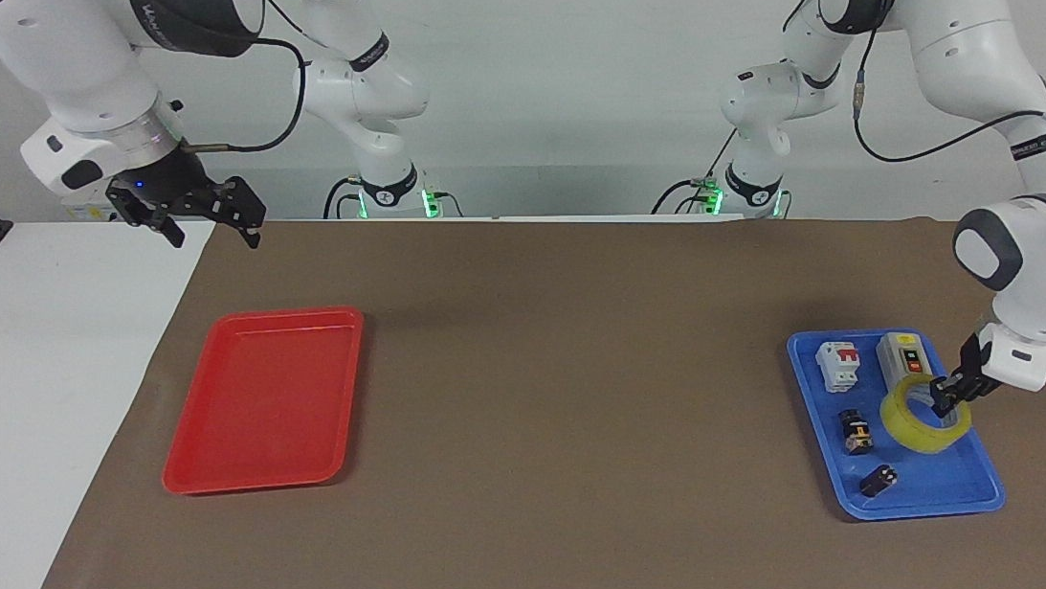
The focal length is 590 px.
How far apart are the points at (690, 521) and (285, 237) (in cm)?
96.3
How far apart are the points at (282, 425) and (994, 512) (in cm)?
111.9
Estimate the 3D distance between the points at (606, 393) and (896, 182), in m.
1.576
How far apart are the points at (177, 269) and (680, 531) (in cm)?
105.7
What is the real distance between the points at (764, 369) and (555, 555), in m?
0.485
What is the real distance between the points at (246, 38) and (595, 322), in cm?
69.6
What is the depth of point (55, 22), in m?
0.449
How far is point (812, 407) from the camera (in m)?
0.961
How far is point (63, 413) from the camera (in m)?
0.958
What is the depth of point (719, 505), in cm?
89.4
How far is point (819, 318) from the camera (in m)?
1.104
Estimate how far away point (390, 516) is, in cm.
87.4
